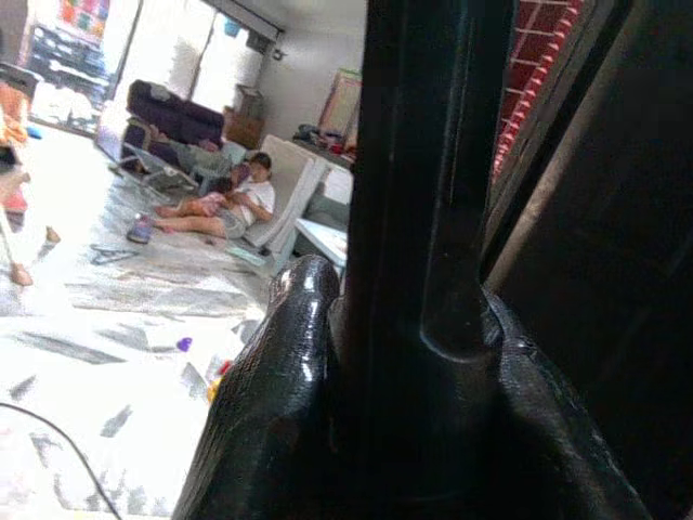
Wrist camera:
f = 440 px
Question: Distance of the spot at pixel column 147, row 501 relative to the spot at pixel column 557, row 140, in centimetres? Tell me briefly.
Answer: My estimate is 132 cm.

Question: Tell me the distance from the viewpoint to the spot at pixel column 442, row 477. (in centimetres) Tell me briefly.
Answer: 6 cm or so.

Question: Quick one: the spot at pixel column 147, row 501 or the spot at pixel column 557, row 140, which is farther out from the camera? Tell me briefly.
Answer: The spot at pixel column 147, row 501 sits farther back.

Question: How far from the camera would you say the spot at pixel column 316, row 376 is, in centimetres? Tell me briefly.
Answer: Estimated at 6 cm.

